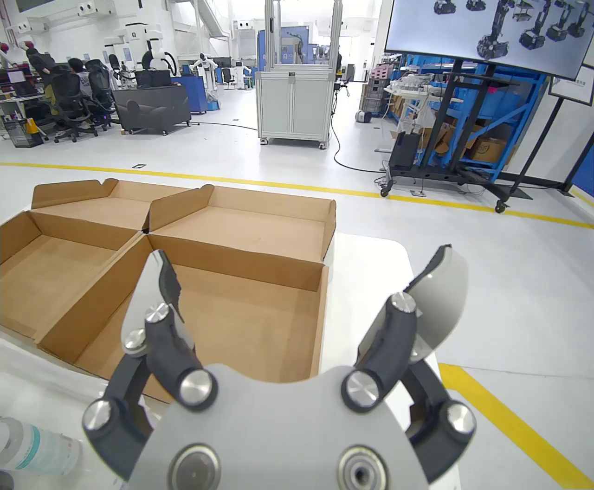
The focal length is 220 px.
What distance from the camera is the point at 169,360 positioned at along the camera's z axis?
6.9 cm

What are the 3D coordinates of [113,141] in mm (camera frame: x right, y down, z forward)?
(-2539, -1415, 3175)

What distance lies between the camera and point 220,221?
47.2cm

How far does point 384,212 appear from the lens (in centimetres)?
159.4

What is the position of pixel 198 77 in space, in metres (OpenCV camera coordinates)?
(-1.484, -2.718, 3.650)

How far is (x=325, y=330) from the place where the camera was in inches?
12.82

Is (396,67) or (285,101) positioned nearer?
(285,101)

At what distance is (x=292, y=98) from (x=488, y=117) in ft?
5.782

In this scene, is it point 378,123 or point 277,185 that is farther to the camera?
point 378,123

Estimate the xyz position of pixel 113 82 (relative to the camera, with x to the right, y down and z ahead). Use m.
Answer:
(-2.838, -2.558, 3.460)

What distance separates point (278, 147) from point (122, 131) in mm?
2782

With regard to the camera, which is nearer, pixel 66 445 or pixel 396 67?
pixel 66 445

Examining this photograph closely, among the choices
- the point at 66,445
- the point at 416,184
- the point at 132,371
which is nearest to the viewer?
the point at 132,371

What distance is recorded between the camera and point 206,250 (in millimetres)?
383

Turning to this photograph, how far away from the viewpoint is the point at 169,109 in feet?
10.570

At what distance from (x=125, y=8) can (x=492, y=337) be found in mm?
6202

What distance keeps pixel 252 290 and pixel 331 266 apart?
152mm

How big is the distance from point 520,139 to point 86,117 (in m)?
5.565

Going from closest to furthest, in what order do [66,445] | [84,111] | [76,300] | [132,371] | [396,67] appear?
[132,371]
[66,445]
[76,300]
[396,67]
[84,111]

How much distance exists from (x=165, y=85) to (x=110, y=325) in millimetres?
3986

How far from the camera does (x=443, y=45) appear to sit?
1219mm

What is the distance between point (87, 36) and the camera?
149.45 inches

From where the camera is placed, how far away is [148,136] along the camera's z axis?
10.940 feet
